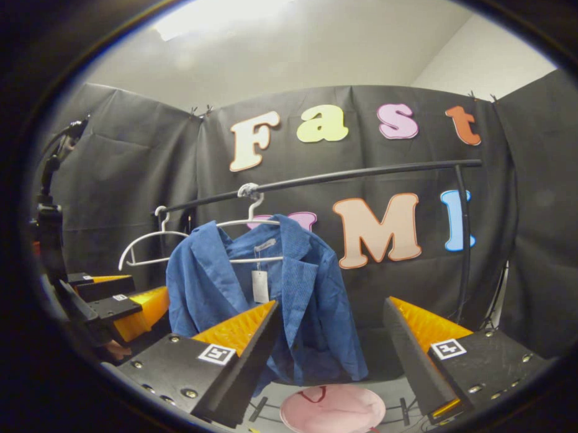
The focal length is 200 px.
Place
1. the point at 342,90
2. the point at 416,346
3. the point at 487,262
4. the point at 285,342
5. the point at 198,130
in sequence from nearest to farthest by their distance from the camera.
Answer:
the point at 416,346 < the point at 285,342 < the point at 487,262 < the point at 342,90 < the point at 198,130

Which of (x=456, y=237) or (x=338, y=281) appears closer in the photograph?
(x=338, y=281)

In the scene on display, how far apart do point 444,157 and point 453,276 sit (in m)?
0.634

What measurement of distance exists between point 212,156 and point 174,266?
770 millimetres

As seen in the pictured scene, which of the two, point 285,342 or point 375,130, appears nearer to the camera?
point 285,342

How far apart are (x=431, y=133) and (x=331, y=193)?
0.628m

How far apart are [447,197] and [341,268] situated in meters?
0.578

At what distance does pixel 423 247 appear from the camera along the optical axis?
654 mm

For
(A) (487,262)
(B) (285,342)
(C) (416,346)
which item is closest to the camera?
(C) (416,346)

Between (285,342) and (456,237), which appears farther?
(456,237)

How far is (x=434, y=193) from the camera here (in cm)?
66.0

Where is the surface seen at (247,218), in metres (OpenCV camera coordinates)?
(-0.186, 0.010, 0.866)

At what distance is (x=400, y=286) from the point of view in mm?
664

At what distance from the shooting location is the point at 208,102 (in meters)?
0.867

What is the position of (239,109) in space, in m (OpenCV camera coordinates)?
(-0.319, -0.693, 0.969)

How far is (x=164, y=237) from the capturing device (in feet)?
2.328

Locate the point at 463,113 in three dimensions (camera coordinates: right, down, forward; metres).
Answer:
(0.941, -0.706, 0.637)

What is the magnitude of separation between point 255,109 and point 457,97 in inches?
48.75

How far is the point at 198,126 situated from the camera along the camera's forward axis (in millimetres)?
993

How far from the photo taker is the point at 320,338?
1.429ft

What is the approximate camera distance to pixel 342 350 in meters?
0.419

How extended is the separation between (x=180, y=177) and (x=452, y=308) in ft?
4.816

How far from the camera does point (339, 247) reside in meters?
0.745
